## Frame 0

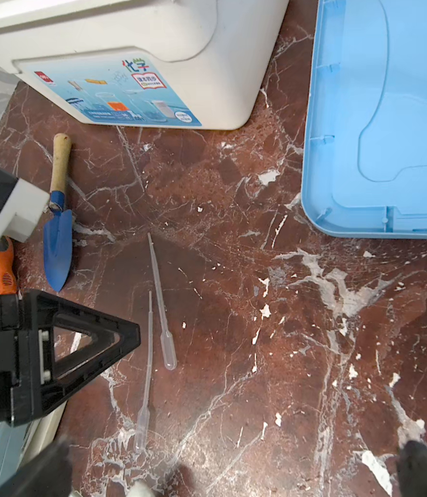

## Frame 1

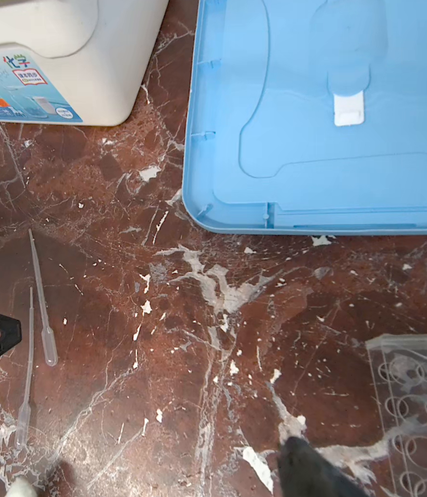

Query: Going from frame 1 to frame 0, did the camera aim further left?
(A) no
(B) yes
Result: (B)
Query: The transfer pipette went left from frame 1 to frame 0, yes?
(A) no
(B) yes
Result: (A)
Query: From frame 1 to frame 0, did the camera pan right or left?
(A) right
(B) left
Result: (B)
